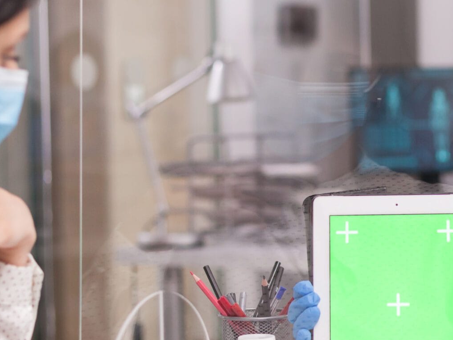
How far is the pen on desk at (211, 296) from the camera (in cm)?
130.5
